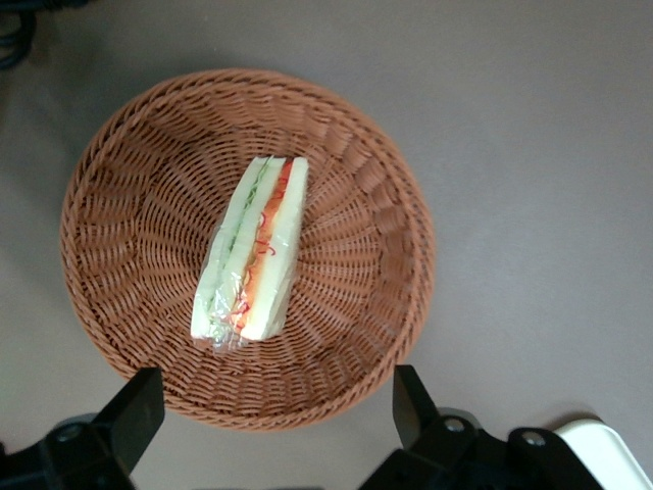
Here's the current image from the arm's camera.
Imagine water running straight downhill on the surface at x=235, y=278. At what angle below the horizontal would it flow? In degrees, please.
44
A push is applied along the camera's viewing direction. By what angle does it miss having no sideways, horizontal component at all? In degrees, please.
13
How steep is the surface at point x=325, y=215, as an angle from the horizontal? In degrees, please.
3
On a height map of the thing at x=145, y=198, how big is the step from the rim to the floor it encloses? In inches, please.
2.0
